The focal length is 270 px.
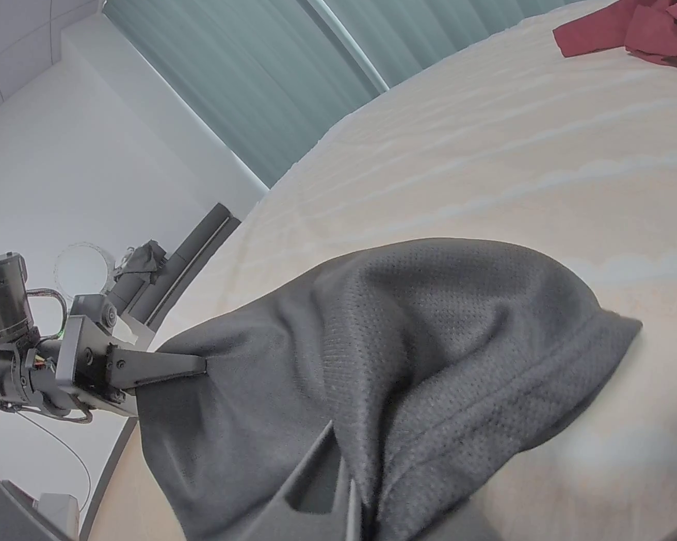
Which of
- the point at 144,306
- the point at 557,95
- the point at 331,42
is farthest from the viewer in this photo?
the point at 144,306

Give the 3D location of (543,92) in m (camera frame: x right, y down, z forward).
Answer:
(0.227, -0.205, 0.215)

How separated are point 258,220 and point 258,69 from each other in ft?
5.045

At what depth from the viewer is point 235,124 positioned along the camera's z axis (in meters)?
2.047

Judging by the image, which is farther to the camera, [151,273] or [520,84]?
[151,273]

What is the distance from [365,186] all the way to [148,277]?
2.023 m

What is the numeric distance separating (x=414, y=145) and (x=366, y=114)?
67.7 centimetres

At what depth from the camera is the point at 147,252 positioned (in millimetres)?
1774

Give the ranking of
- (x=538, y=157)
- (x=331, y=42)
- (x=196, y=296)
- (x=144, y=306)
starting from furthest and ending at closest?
(x=144, y=306)
(x=331, y=42)
(x=196, y=296)
(x=538, y=157)

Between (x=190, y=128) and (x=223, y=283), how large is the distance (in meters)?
2.289

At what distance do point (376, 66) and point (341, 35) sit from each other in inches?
10.59

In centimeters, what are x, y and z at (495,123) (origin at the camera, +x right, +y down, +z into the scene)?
(16.8, -16.1, 23.8)

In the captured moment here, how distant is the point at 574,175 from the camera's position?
12.8 cm

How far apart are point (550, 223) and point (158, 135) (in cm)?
268.1

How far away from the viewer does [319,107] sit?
5.422ft

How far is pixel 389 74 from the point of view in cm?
129.6

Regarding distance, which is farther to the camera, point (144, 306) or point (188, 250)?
point (188, 250)

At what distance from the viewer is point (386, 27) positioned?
1.081 metres

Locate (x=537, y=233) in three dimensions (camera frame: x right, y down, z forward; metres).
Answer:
(0.113, -0.022, 0.127)

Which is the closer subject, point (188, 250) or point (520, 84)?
point (520, 84)

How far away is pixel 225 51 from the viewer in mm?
1512

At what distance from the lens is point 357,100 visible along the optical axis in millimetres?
1508

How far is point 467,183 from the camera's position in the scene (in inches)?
7.98
